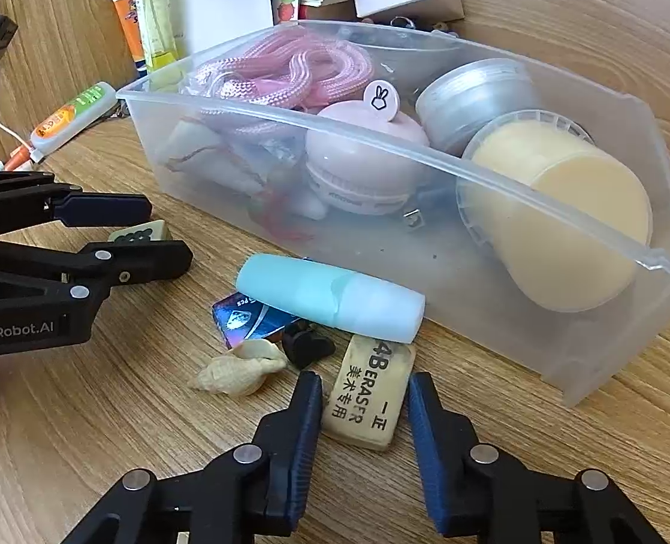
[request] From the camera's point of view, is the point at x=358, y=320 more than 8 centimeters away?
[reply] yes
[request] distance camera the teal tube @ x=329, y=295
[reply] It's about 12.9 centimeters away.
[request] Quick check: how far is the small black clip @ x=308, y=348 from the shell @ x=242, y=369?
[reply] 2.5 centimeters
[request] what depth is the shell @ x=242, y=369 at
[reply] 11.9 centimeters from the camera.
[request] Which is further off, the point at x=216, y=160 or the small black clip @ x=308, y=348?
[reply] The farther one is the point at x=216, y=160.
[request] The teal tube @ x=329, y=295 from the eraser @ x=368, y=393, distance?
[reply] Roughly 3.6 centimeters.
